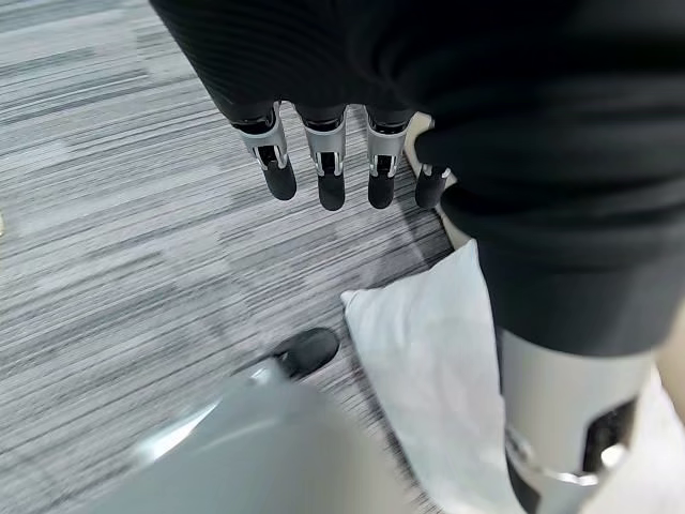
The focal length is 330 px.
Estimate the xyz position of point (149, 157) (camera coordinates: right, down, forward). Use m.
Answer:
(-0.348, -0.205, 0.583)

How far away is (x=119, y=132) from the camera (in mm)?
584

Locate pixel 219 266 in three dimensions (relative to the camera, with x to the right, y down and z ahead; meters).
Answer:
(-0.218, -0.017, 0.563)

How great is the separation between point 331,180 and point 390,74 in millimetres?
121

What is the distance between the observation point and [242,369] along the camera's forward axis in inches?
20.91

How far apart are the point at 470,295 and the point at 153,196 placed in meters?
0.532

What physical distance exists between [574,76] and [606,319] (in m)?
0.040

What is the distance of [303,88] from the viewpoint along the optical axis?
8.4 centimetres

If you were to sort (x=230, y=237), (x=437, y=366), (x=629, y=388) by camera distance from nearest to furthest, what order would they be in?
1. (x=629, y=388)
2. (x=437, y=366)
3. (x=230, y=237)

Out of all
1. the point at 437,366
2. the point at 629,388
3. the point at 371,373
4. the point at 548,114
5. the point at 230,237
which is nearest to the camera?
the point at 548,114

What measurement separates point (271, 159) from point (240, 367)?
0.448 meters

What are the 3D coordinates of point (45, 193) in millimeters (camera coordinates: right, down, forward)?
(-495, -135, 544)

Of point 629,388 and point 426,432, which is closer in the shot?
point 629,388

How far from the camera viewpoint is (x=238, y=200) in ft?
1.947

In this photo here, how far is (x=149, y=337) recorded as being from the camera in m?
0.523

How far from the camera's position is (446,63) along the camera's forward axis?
0.052m

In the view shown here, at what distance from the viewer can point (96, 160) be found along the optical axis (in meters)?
0.568

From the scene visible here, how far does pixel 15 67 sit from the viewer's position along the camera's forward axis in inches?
22.59

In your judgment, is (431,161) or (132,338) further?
(132,338)

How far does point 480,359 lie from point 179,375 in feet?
1.433

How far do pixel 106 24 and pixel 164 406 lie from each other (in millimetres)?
698

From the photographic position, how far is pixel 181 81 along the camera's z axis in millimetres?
623

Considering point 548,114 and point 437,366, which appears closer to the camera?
point 548,114
